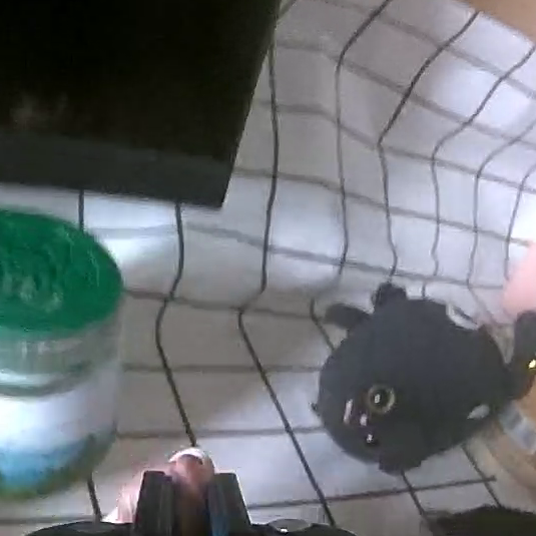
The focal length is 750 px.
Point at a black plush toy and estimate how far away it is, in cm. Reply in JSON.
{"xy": [406, 389], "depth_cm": 27.5}
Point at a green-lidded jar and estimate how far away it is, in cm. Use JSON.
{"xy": [5, 348], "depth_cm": 20.2}
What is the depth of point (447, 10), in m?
0.35
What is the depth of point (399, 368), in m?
0.28
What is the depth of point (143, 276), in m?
0.32
